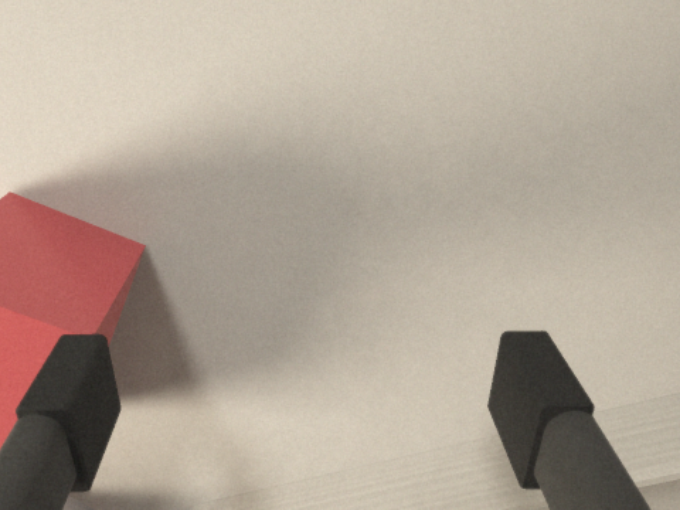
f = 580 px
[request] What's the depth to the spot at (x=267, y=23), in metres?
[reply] about 0.140 m
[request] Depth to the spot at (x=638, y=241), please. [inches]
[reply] about 6.8 in
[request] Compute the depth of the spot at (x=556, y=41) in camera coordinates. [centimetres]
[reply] about 14.6 cm
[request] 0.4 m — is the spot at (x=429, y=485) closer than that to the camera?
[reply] yes
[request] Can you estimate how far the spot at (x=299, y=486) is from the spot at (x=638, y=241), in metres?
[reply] about 0.140 m
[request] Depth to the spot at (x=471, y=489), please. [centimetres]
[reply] about 19.0 cm
